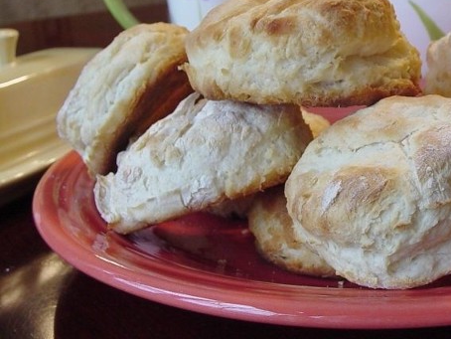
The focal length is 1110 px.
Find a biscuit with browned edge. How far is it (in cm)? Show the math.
Location: (305, 47)
Edges: (186, 49), (410, 45)
Size in the image = sqrt((410 - 186)^2 + (49 - 45)^2) = 224 px
Physical size: about 7.6 cm
Distance = focal length * physical size / size in the image = 1110 * 7.6 / 224 = 37.7 cm
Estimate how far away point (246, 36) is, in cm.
37.3
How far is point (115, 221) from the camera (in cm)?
38.6
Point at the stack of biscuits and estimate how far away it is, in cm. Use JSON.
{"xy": [352, 164], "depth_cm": 35.3}
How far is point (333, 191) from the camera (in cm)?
34.6
